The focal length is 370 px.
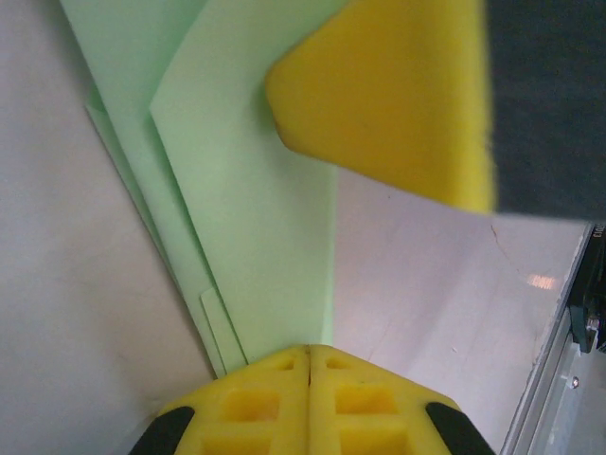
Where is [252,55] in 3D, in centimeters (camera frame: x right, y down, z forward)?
(-1.0, -3.5, 7.5)

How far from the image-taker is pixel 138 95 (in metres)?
0.06

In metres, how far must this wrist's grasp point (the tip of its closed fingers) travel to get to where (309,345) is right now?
0.007

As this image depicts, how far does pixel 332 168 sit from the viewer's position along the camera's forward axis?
9.7cm

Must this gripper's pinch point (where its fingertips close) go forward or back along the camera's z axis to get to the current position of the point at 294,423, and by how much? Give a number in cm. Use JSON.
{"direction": "back", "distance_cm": 3.5}

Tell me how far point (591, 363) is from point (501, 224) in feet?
0.95

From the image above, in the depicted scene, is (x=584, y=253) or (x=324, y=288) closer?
(x=324, y=288)

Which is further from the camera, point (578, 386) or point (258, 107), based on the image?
point (578, 386)

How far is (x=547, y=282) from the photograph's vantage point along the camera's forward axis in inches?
9.70

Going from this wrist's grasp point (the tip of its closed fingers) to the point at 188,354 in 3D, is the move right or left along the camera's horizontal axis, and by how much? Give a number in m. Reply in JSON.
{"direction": "left", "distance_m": 0.025}

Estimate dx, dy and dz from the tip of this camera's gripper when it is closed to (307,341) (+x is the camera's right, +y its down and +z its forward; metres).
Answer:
(-0.001, -0.006, 0.000)

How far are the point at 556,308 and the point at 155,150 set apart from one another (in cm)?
30.0

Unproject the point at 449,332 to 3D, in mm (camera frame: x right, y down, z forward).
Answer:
(60, 43, 153)

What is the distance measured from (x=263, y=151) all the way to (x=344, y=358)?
0.160ft

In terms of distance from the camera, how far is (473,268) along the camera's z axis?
164 mm

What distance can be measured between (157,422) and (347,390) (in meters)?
0.03

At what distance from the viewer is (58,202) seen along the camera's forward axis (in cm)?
5.8

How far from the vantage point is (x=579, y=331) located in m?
0.31

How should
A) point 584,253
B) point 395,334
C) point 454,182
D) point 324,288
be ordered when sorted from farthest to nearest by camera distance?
1. point 584,253
2. point 395,334
3. point 324,288
4. point 454,182

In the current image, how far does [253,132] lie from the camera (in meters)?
0.08

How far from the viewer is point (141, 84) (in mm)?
62

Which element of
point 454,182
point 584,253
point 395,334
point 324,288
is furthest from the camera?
point 584,253

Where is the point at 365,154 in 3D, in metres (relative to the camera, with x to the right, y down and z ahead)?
(0.010, -0.011, 0.058)

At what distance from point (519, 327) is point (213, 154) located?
21.4 centimetres

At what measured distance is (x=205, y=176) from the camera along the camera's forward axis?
0.07 m

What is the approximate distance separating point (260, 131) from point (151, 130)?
23 millimetres

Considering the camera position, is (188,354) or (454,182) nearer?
(454,182)
